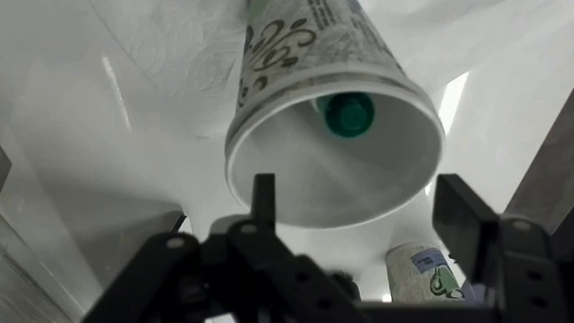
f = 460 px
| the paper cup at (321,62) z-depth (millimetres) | 164 |
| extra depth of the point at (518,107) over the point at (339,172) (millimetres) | 118 |
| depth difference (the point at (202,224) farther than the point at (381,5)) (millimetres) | 152 |
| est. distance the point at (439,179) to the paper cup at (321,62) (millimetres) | 58 |
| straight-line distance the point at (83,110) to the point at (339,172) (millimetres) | 181 |
